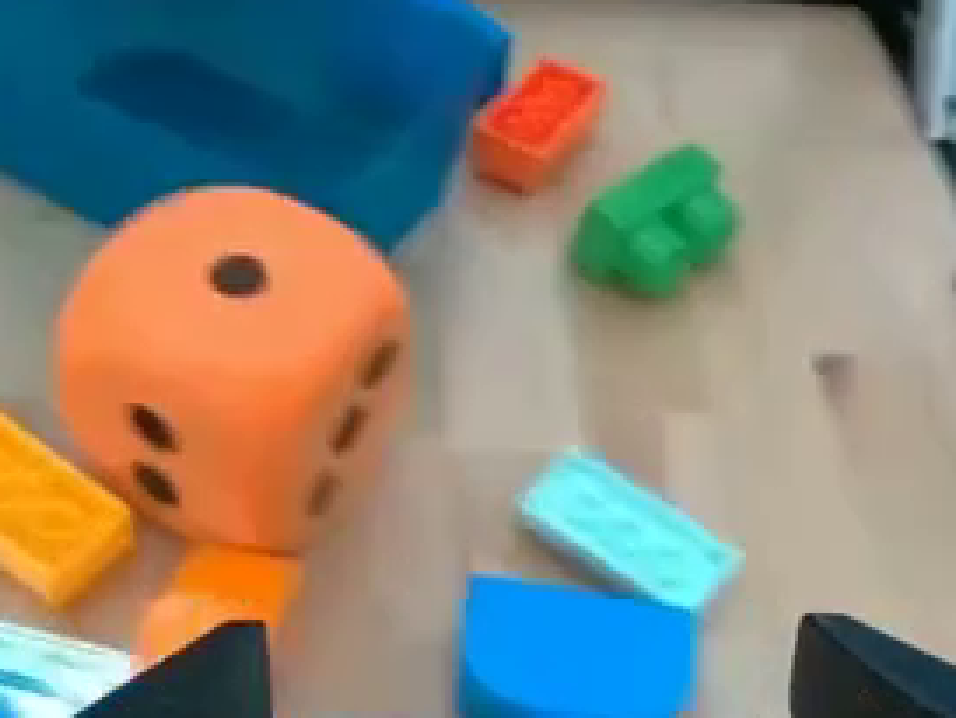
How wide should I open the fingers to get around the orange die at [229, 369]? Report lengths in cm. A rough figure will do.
9 centimetres
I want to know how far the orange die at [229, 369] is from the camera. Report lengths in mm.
294 millimetres
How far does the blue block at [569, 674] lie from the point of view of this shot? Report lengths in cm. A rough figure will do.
30 centimetres
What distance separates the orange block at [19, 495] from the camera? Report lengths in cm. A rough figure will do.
33 centimetres
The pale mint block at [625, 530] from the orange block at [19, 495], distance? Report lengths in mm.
185 millimetres
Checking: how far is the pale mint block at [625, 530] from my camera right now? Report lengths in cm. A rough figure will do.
36 centimetres
